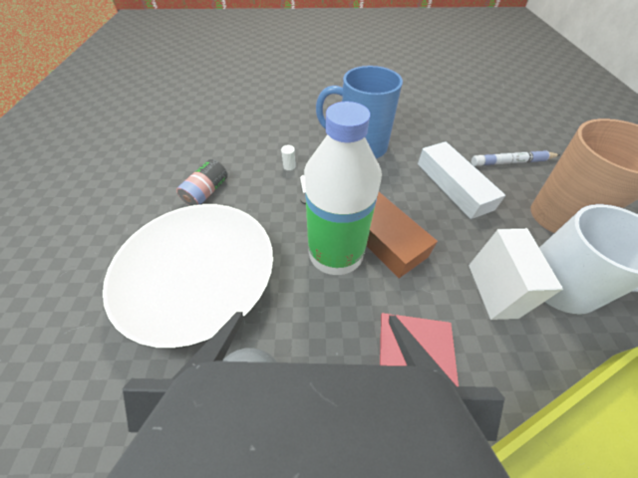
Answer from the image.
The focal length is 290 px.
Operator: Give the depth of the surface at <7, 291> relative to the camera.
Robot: 30.8 centimeters.
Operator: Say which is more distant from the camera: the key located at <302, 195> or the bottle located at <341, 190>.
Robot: The key.
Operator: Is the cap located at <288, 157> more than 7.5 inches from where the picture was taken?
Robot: Yep.
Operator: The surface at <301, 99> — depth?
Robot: 53.6 centimeters.
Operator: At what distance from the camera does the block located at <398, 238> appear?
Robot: 31.0 centimeters.
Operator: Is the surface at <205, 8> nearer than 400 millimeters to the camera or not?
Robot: Nope.
